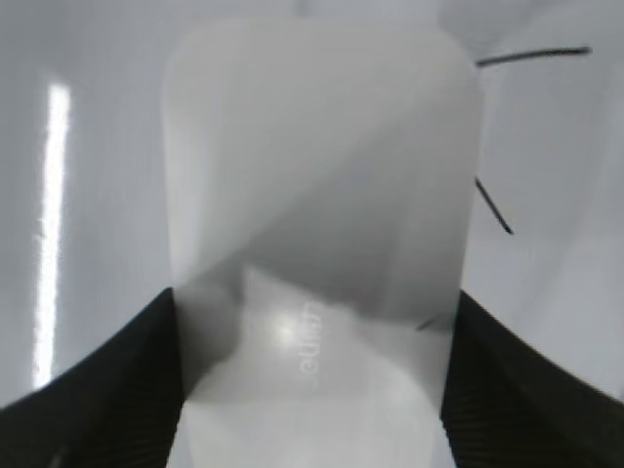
<question>Guess how far the spot at pixel 222,337 is from the lens. Answer in mm. A rough figure will do. Format: JSON</question>
<answer>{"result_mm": 106}</answer>
<question>What's the range from the camera to the eraser at 317,205? Answer in mm. A rough figure will do. Format: JSON</question>
<answer>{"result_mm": 94}</answer>
<question>Assess if the spot at pixel 128,415 is at a larger distance from the camera than the spot at pixel 300,301. Format: JSON</question>
<answer>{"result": false}</answer>
<question>Tell me how far into the scene the spot at pixel 168,353 sits, measured from the camera. Answer in mm. A rough figure will do. Format: JSON</question>
<answer>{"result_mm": 97}</answer>
<question>The spot at pixel 128,415 to the eraser at 317,205, how far? Answer in mm. A rough figure will do. Format: JSON</question>
<answer>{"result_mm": 49}</answer>
